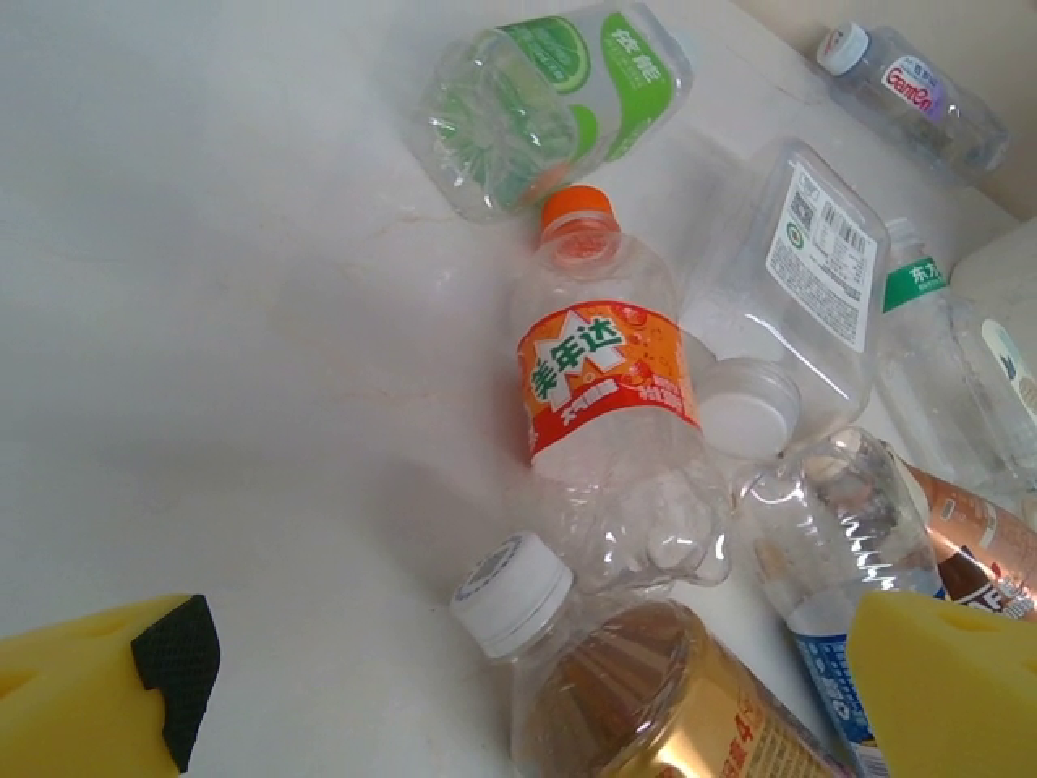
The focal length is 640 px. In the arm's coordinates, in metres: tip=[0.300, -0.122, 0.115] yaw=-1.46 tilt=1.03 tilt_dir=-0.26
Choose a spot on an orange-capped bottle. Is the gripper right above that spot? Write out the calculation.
Orange-capped bottle: pixel (605, 363)
Going straight down, the gripper lands at: (336, 665)
Error right in the image ≈ 0.057 m
Error up in the image ≈ 0.083 m
Image right, in the arm's axes = (cos(yaw), sin(yaw)) = (cos(-1.46), sin(-1.46)) = (0.111, -0.994)
Image up, in the arm's axes = (-sin(yaw), cos(yaw)) = (0.994, 0.111)
Move = error right × image right + error up × image up = 0.057 × (0.111, -0.994) + 0.083 × (0.994, 0.111) = (0.089, -0.047) m
Target = tip + move = (0.300, -0.122) + (0.089, -0.047) = (0.389, -0.169) m
Length of the move = √(0.089² + (-0.047)²) = 0.101 m
Lined up (within 0.02 m)? 0.101 ≥ 0.02, so no
